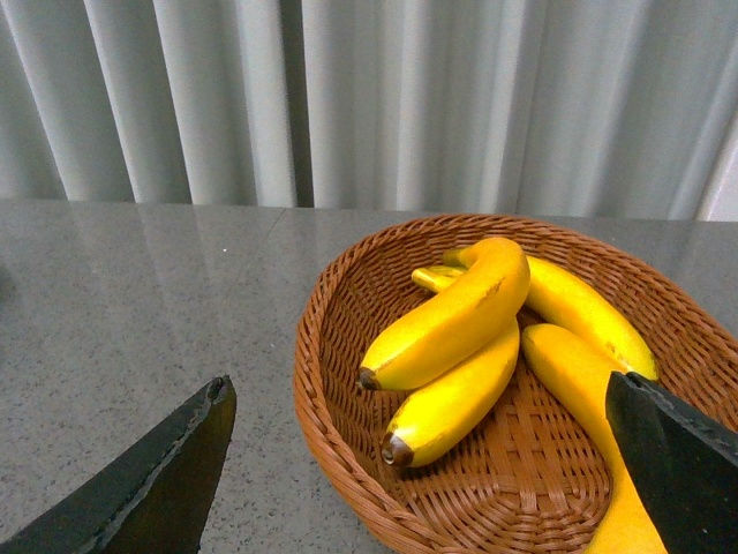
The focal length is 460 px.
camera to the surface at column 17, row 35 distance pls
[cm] About 54.9 cm
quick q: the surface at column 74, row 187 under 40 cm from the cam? No
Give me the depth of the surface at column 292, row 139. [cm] About 60.8 cm
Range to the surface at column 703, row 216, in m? About 0.611 m
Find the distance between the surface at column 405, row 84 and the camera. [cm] About 55.5 cm
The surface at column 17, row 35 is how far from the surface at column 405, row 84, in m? About 0.470 m
